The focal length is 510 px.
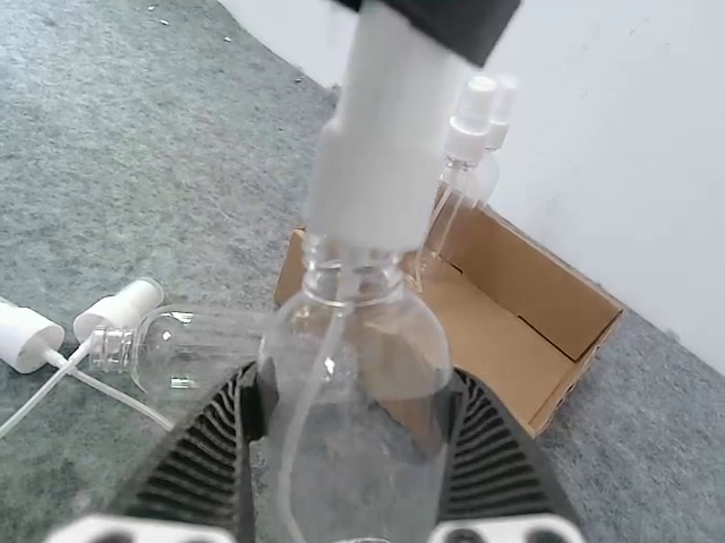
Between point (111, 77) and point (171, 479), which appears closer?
point (171, 479)

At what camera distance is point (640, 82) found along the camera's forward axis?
386mm

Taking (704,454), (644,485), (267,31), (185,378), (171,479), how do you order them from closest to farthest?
(171,479)
(185,378)
(644,485)
(704,454)
(267,31)

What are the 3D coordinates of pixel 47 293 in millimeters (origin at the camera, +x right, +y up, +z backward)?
(-159, -10, -250)

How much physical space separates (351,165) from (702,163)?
386mm

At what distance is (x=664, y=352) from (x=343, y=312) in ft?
1.30

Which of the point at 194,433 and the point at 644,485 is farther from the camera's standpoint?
the point at 644,485

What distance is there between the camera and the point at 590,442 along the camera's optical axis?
0.31 meters

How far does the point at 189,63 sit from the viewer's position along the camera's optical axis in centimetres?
50.0

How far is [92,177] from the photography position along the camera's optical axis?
325 mm

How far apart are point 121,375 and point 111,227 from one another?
105 millimetres

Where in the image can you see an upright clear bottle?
[347,441]

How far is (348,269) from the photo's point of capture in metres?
0.10

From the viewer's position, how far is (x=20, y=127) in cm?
33.6

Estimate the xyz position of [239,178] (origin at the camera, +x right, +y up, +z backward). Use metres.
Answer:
(-0.100, 0.070, -0.381)

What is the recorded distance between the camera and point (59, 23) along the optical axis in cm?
46.8

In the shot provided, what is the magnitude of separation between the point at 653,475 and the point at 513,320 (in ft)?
0.41

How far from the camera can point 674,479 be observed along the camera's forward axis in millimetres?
310
